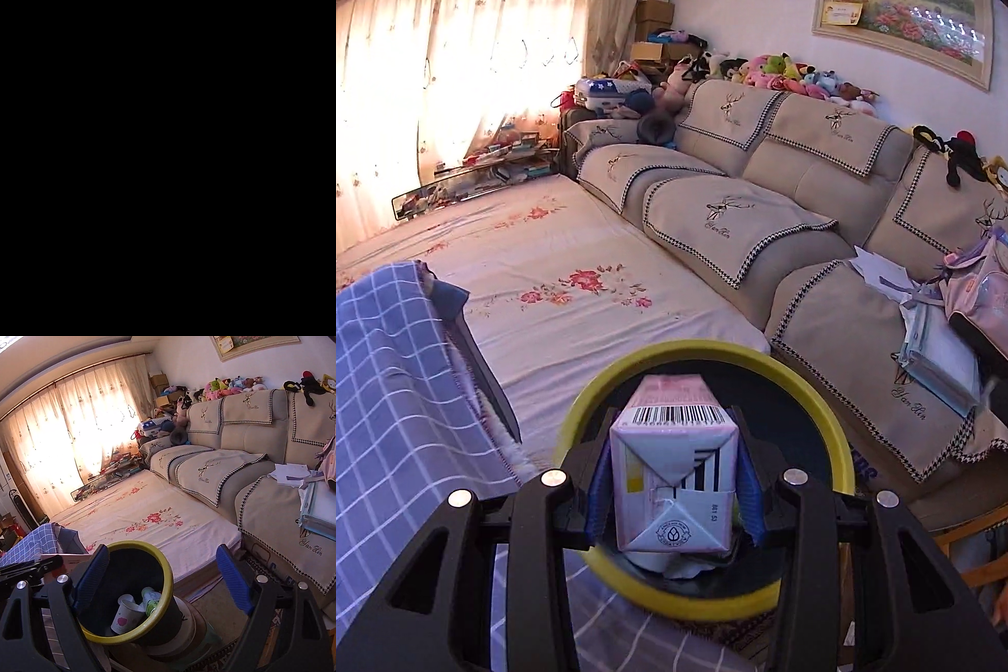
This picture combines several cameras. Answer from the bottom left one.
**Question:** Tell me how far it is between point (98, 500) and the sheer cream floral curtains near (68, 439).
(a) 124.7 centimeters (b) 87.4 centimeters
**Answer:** (a) 124.7 centimeters

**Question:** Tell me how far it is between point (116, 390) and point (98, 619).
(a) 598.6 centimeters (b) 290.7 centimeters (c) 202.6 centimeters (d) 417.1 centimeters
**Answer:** (b) 290.7 centimeters

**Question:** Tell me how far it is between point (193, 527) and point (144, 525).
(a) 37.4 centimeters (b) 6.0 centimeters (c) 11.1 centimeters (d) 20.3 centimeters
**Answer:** (a) 37.4 centimeters

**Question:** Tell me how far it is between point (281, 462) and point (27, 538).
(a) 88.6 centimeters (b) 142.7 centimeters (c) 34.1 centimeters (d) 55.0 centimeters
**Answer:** (b) 142.7 centimeters

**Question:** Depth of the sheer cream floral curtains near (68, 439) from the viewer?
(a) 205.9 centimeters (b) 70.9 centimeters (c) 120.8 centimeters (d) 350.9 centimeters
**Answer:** (a) 205.9 centimeters

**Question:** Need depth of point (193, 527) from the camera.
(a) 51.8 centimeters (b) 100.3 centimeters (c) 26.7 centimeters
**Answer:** (b) 100.3 centimeters

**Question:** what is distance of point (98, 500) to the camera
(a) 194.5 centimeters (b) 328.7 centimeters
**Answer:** (a) 194.5 centimeters

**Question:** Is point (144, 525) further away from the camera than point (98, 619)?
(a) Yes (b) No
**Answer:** (a) Yes

